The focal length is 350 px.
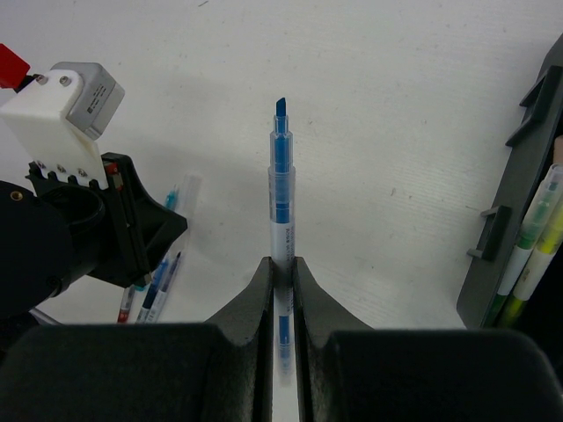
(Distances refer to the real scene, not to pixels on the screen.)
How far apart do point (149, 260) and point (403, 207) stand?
0.219 metres

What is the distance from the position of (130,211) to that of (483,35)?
0.313 m

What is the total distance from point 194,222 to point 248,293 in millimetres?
276

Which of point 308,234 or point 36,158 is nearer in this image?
point 36,158

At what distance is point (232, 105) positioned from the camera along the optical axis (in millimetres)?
358

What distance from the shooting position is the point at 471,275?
0.843 feet

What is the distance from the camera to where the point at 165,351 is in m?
0.033

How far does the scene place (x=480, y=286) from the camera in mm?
218

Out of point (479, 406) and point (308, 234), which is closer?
point (479, 406)

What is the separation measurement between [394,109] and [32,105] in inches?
10.41

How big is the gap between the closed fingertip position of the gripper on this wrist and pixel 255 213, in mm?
196

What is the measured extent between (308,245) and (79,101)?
0.209m

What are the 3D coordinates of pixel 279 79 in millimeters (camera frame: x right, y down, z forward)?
(-9, -136, 342)

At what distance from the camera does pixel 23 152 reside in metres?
0.460

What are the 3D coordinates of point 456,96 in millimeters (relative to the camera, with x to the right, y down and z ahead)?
(141, -101, 288)

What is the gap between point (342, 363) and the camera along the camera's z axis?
33 mm

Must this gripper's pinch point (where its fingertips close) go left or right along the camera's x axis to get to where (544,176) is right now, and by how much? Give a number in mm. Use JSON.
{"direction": "right", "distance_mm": 141}

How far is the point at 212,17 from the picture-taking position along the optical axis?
0.373m

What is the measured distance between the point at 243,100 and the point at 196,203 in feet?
0.384

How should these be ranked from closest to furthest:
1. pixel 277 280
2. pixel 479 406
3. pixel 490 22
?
pixel 479 406, pixel 277 280, pixel 490 22

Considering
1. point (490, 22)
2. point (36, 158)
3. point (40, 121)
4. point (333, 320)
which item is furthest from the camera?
point (490, 22)

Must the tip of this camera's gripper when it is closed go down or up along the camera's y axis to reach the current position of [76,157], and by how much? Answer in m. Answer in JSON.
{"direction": "up", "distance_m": 0.054}

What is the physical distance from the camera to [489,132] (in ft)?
0.912

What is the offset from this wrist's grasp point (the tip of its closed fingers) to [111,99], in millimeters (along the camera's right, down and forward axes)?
(-108, -90, 62)

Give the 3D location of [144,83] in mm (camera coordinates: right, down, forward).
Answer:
(-167, -155, 399)

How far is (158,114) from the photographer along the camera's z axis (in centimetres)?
38.9

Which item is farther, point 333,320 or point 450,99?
point 450,99
